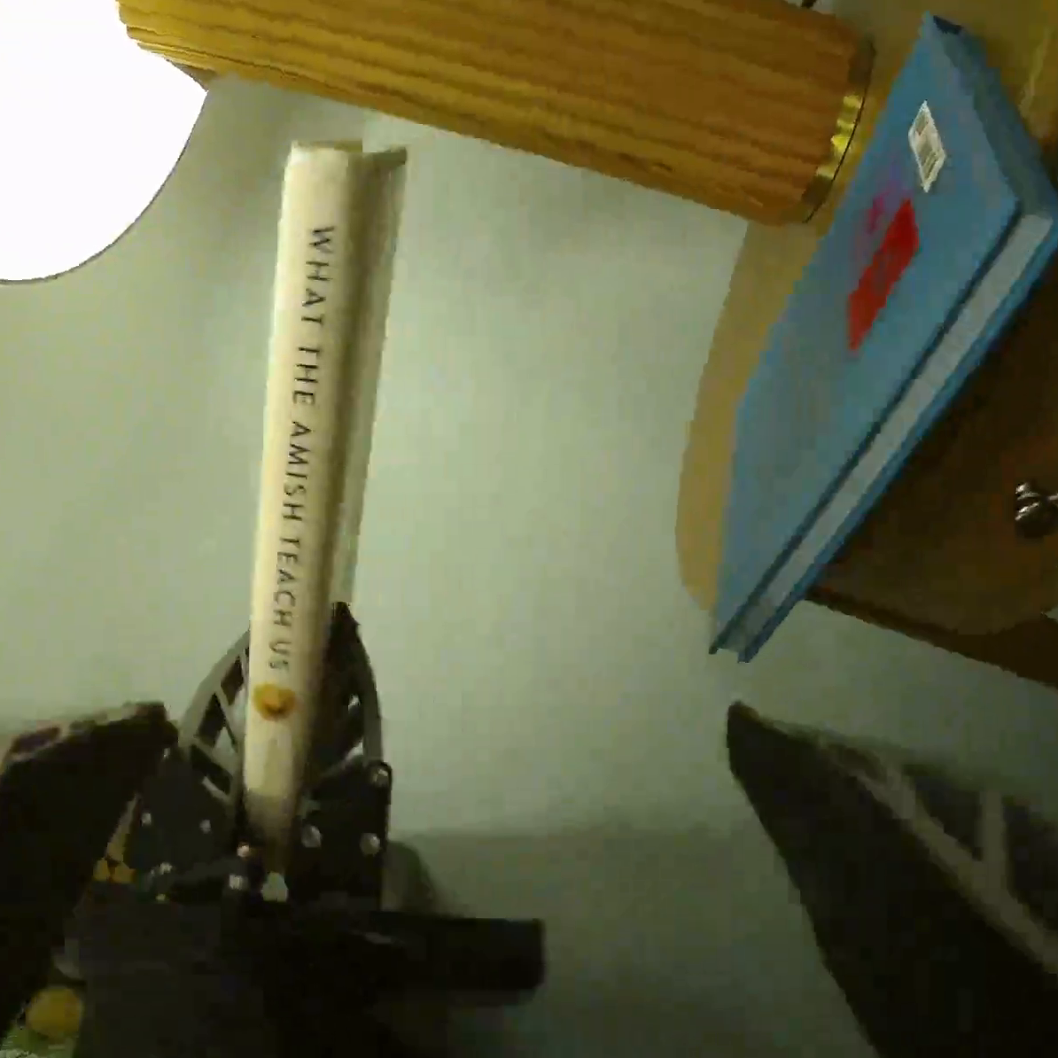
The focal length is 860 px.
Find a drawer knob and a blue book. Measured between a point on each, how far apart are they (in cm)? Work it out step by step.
Drawer knob: pixel (1042, 516), depth ≈ 30.0 cm
Blue book: pixel (947, 229), depth ≈ 23.0 cm
Offset across the image ≈ 11.7 cm
Depth offset = 30.0 − 23.0 = 7.0 cm
Total distance = √(offset across the image² + depth offset²) = √(11.7² + 7.0²) = 13.6 cm
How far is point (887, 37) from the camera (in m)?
0.41
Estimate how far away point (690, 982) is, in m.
0.75
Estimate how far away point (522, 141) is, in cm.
48.4
